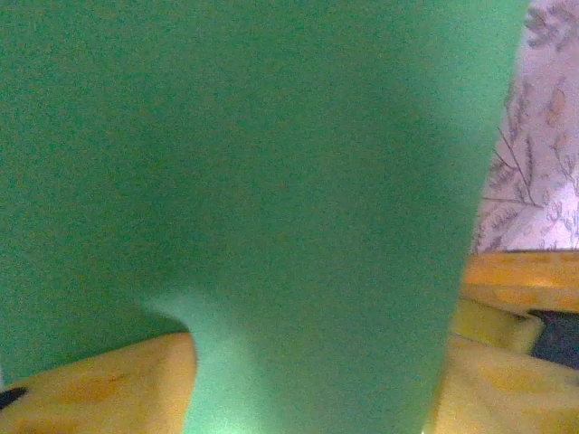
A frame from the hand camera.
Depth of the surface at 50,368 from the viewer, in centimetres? 7.6 cm
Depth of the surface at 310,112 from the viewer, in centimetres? 8.6 cm
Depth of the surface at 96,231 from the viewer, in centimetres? 7.2 cm
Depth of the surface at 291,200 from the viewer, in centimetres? 9.0 cm
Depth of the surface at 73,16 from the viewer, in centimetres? 6.1 cm
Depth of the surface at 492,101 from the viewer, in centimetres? 11.6 cm
